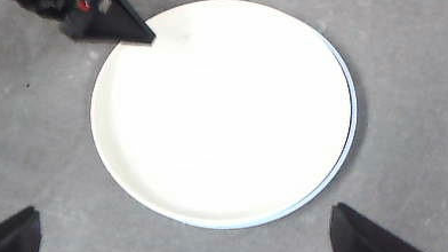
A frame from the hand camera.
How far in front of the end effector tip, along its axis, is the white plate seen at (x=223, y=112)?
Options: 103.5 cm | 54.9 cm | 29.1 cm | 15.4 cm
29.1 cm
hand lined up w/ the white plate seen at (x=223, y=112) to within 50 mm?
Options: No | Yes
No
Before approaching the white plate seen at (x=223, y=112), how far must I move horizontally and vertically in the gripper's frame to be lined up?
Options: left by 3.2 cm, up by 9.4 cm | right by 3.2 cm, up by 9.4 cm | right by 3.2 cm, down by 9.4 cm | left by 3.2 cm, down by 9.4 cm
right by 3.2 cm, down by 9.4 cm
